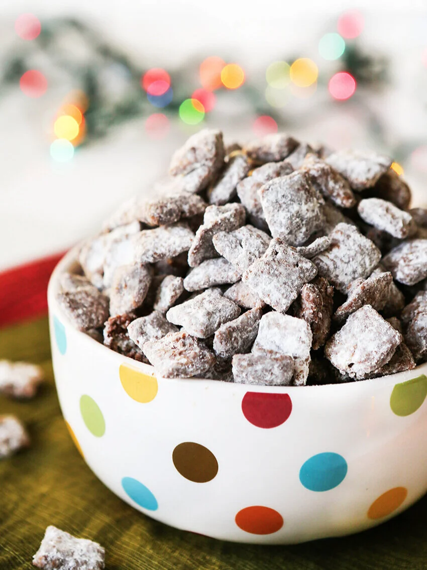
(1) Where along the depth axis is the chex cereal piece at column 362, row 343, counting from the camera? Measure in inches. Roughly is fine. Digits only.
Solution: 11
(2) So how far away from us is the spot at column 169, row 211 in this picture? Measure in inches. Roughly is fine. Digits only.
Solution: 12
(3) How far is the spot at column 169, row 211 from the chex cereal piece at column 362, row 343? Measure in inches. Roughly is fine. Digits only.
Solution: 3
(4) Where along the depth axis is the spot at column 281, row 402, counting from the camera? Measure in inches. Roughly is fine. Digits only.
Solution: 11
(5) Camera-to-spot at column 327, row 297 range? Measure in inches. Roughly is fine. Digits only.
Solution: 12
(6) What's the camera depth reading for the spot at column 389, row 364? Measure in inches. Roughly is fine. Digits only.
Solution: 11
